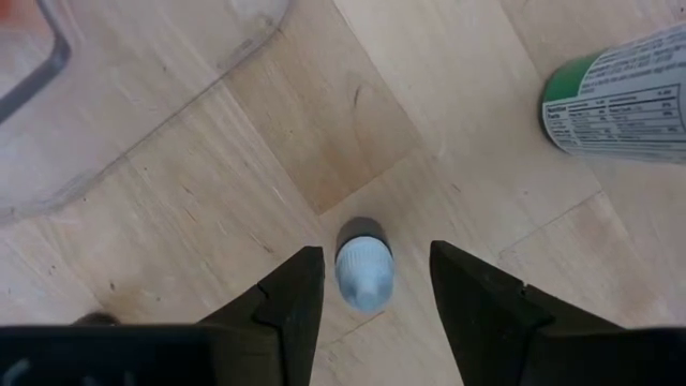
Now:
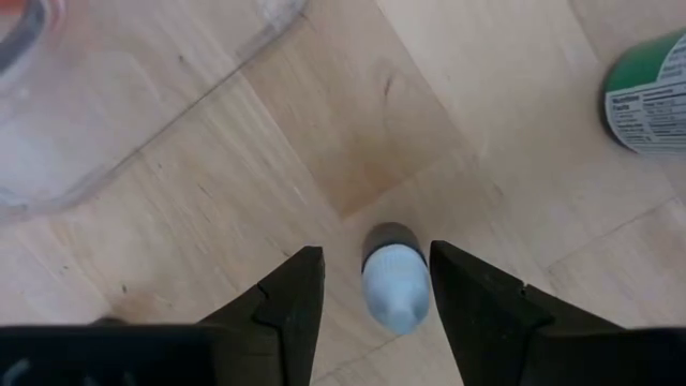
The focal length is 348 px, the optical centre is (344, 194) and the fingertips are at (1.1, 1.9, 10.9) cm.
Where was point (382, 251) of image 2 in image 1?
[352, 242]
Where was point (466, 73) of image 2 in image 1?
[425, 83]
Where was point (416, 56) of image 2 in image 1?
[381, 68]
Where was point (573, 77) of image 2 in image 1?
[516, 89]
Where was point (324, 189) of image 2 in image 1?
[300, 188]
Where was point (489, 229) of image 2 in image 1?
[448, 222]
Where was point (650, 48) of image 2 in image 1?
[576, 66]
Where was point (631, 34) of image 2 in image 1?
[563, 53]
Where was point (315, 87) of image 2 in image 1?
[291, 95]
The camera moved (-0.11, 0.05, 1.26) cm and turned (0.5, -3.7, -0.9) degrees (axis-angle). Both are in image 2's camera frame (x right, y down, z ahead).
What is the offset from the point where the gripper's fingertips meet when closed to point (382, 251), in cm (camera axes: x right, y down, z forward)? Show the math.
Same point in image 1: (352, 242)
Lens distortion: small
With the camera's turn undone = (352, 242) rotated by (-0.5, 3.7, 0.9) degrees = (374, 246)
Shift in x = 374 − 382 = -8 px, too small to triangulate
Depth by eye ≈ 8.8 cm
Right of the camera = (x − centre x) × depth ÷ focal length = (382 − 344) × 8.8 ÷ 348 = 1.0 cm
Down from the camera = (y − centre y) × depth ÷ focal length = (251 − 194) × 8.8 ÷ 348 = 1.4 cm
Offset = (right, down, depth) − fingertips = (1.0, 1.4, 8.8) − (1.1, 1.9, 10.9) = (-0.1, -0.5, -2.1) cm
If I closed now, would that point be between the fingertips? maybe
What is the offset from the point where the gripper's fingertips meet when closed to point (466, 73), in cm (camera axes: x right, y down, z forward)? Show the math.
Same point in image 1: (425, 83)
Lens distortion: small
With the camera's turn undone = (425, 83) rotated by (-0.5, 3.7, 0.9) degrees = (451, 86)
Shift in x = 451 − 466 = -15 px
Pixels from centre = 451 − 344 = 107 px
Depth = (focal length × move right − pixels from centre × move ahead) ÷ shift = (348 × (-0.11) − 107 × 1.26) ÷ (-15) = (-38.28 − 134.82) ÷ (-15) = -173.1 ÷ (-15) = 11.5 cm
Right of the camera = (x − centre x) × depth ÷ focal length = (466 − 344) × 11.5 ÷ 348 = 4.0 cm
Down from the camera = (y − centre y) × depth ÷ focal length = (73 − 194) × 11.5 ÷ 348 = -4.0 cm
Offset = (right, down, depth) − fingertips = (4.0, -4.0, 11.5) − (1.1, 1.9, 10.9) = (2.9, -5.9, 0.6) cm
If I closed now, would that point be between the fingertips? no
